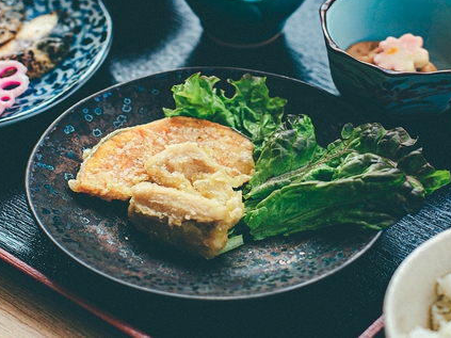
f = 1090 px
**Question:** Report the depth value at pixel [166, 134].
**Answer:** ~0.564 meters

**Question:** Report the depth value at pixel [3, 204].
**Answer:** ~0.554 meters

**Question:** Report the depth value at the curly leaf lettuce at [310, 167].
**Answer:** ~0.542 meters

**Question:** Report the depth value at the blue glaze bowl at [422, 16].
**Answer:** ~0.621 meters

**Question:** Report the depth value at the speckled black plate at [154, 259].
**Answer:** ~0.516 meters

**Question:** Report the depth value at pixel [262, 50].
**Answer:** ~0.648 meters

